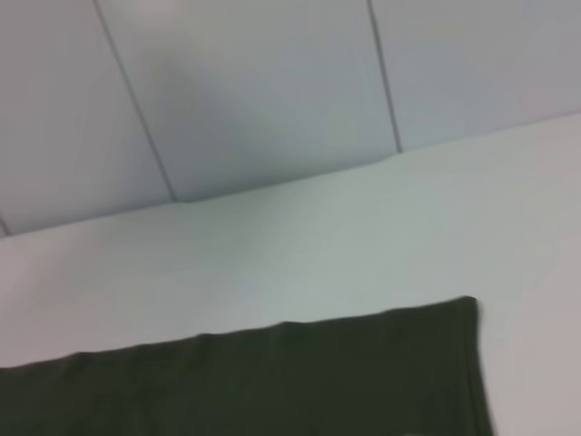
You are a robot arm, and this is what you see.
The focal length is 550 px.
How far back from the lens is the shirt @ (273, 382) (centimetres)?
43.9 centimetres
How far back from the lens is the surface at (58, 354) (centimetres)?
58.5 centimetres
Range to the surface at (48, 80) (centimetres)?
89.9 centimetres
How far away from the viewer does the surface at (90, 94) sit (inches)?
35.2 inches
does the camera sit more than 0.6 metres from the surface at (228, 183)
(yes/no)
yes
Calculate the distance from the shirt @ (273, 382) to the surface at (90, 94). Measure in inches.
25.4 inches
